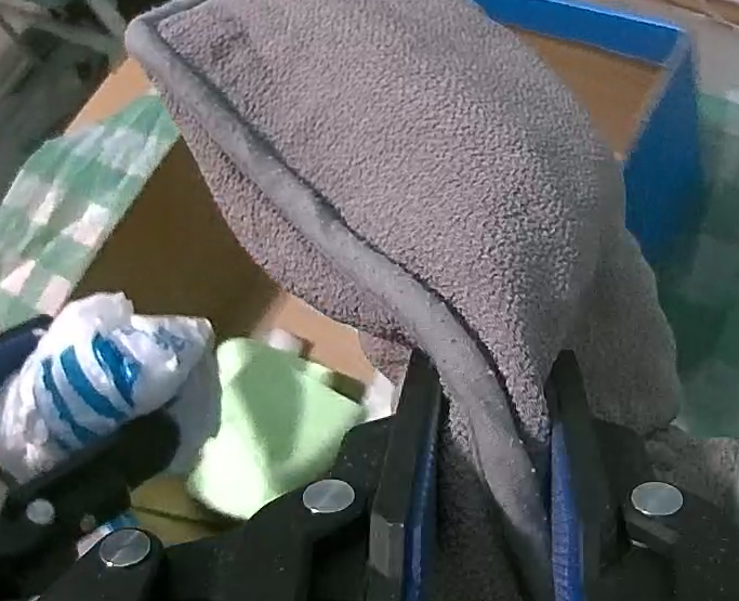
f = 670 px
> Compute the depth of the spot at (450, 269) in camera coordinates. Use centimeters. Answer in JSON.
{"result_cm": 10.1}
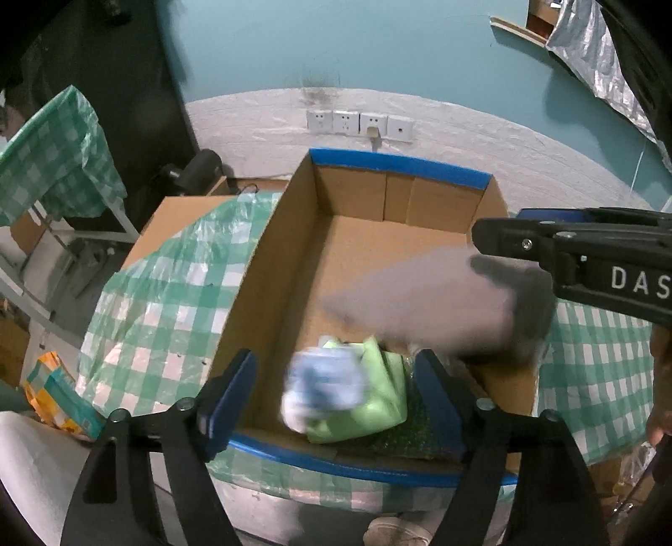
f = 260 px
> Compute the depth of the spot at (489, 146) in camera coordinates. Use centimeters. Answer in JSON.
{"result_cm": 61.9}
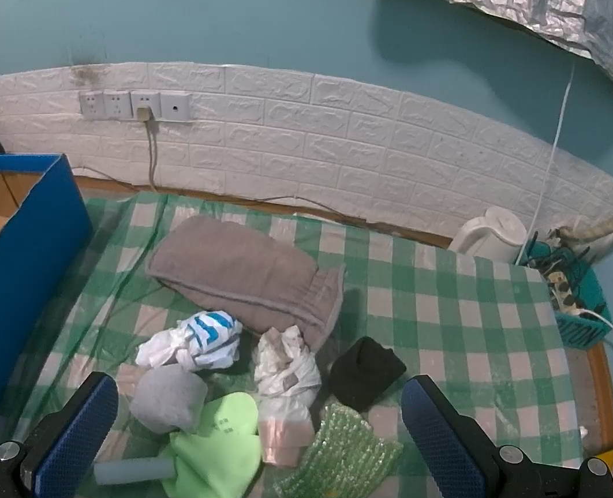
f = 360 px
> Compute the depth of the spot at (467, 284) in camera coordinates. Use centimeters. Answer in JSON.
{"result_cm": 41.6}
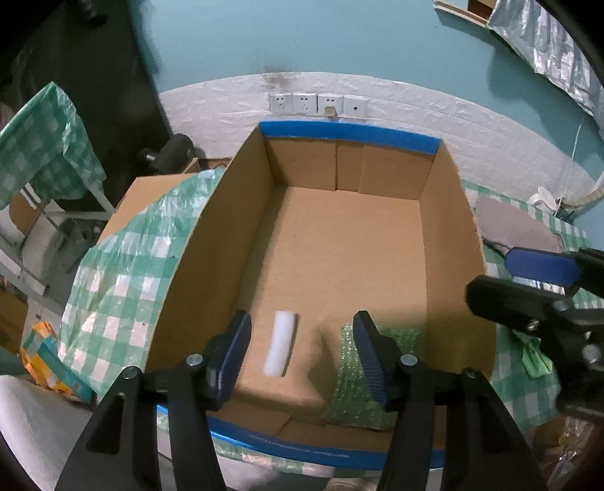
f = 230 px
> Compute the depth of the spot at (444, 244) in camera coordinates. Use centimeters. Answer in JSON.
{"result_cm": 20.3}
